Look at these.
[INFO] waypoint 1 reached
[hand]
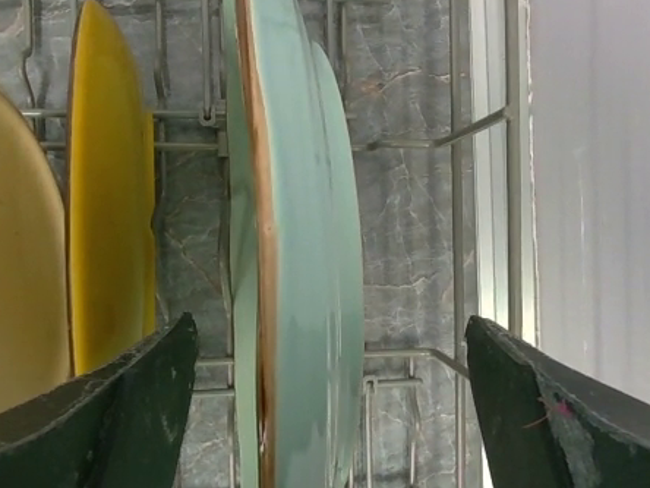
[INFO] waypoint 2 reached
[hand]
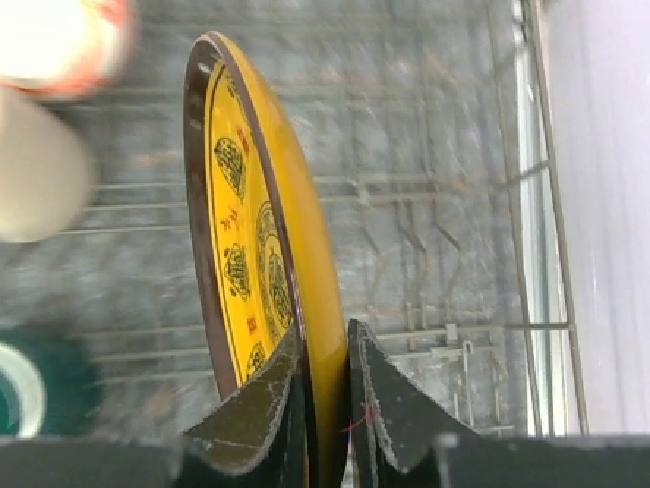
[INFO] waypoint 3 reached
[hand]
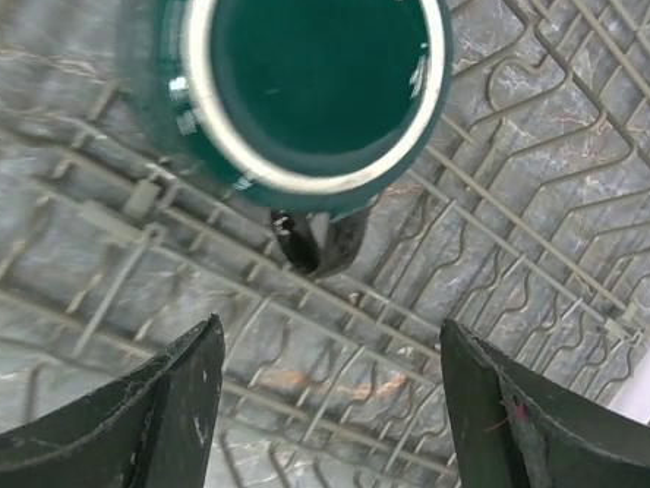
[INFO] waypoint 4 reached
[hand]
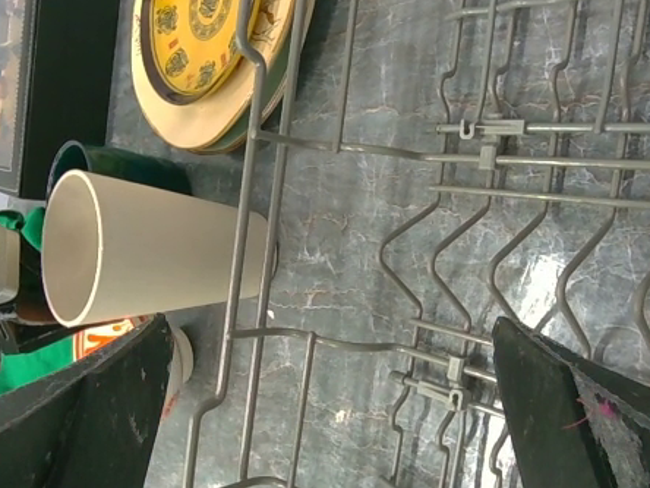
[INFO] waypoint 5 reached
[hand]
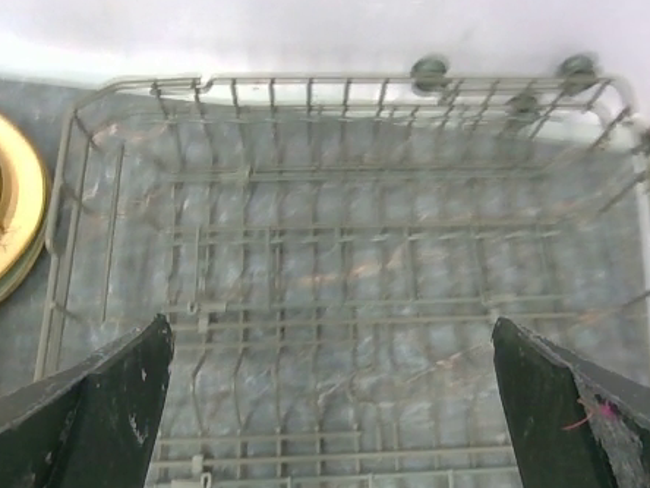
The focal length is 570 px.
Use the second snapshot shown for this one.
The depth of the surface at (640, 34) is 39.8 cm.
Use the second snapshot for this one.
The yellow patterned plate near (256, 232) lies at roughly 20.3 cm from the camera.
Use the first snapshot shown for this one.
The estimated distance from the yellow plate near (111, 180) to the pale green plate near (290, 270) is 7.3 cm.
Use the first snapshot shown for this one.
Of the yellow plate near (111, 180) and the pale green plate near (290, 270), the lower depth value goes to the pale green plate.
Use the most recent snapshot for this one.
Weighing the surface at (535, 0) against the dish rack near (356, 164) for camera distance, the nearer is the surface at (535, 0).
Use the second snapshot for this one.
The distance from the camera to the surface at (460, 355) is 42.1 cm.
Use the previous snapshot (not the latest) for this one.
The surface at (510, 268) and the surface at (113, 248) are 19.9 cm apart.
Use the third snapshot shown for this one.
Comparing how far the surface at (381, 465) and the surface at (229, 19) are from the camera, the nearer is the surface at (229, 19).
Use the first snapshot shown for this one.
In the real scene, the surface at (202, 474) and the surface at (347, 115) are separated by 18.9 cm, point to point.
